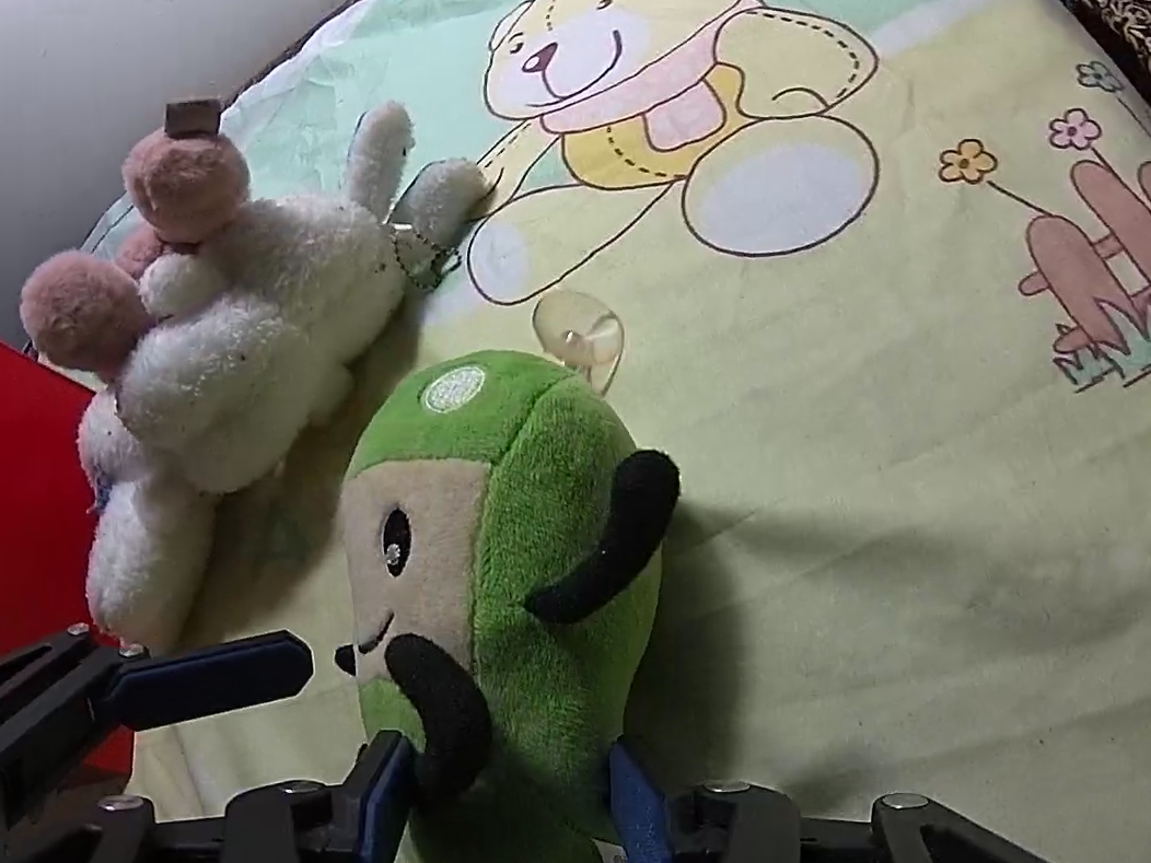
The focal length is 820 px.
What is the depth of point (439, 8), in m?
0.411
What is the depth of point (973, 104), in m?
0.194
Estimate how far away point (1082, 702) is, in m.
0.140
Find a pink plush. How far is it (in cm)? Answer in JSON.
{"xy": [83, 312], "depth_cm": 24.4}
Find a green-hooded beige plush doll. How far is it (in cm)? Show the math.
Location: (502, 509)
Edges: (353, 610), (638, 663)
Size in the image = √((638 - 353)² + (663 - 610)²) = 290 px
Physical size ≈ 5.4 cm
Distance from the camera = focal length · physical size / size in the image = 820 · 5.4 / 290 = 15.3 cm
